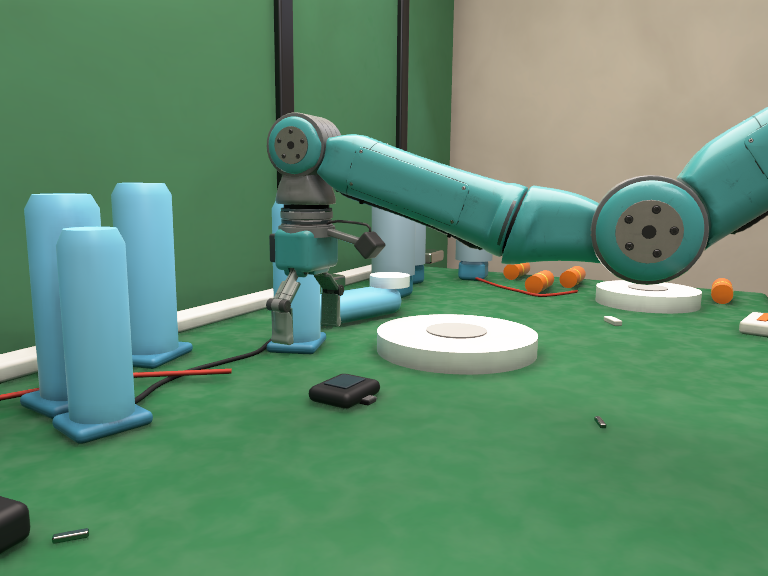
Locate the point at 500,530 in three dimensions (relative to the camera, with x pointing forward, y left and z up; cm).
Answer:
(55.7, -10.1, -21.1)

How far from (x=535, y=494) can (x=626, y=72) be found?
2.26 m

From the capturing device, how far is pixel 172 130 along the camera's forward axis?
135.4cm

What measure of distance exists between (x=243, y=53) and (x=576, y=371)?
42.22 inches

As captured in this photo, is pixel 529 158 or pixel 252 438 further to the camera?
pixel 529 158

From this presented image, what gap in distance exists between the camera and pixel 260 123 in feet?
5.27

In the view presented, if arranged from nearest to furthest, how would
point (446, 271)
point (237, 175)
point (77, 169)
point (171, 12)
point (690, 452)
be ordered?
point (690, 452) < point (77, 169) < point (171, 12) < point (237, 175) < point (446, 271)

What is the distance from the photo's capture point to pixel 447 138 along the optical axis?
2698 mm

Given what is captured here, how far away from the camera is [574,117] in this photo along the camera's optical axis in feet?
8.48

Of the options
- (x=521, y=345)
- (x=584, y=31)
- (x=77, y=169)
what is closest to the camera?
(x=521, y=345)

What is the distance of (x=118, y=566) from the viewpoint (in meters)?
0.50

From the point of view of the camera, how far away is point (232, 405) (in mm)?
853

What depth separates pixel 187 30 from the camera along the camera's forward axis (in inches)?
53.81

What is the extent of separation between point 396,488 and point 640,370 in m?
0.57

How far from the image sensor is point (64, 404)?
0.80 m

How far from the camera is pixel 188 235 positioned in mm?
1422

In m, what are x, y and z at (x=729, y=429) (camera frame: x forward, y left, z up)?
(0.788, -0.424, -0.174)

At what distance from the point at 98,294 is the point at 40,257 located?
0.13 metres

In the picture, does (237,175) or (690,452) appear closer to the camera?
(690,452)

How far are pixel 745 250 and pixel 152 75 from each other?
83.73 inches

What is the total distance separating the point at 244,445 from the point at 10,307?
59.9cm

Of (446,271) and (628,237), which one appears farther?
(446,271)

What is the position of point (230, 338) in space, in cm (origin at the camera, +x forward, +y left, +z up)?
(120.3, 28.8, -9.5)
